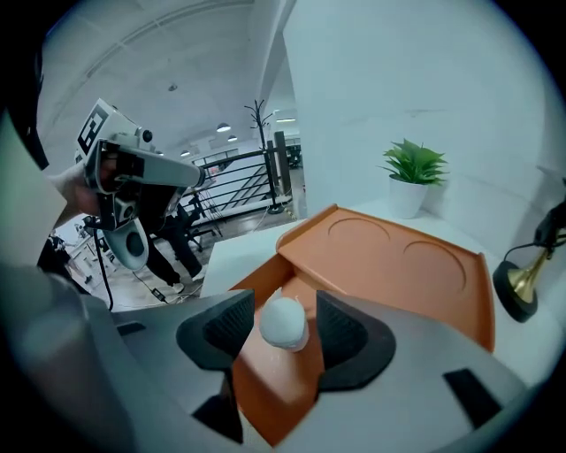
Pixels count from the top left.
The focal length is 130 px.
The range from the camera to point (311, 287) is 0.18 m.
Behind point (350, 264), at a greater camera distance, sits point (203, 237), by 1.90 m.
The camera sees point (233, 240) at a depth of 0.34 m.
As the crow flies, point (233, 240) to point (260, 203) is 2.30 m.
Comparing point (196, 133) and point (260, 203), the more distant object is point (196, 133).
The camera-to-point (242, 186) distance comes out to 2.79 m.
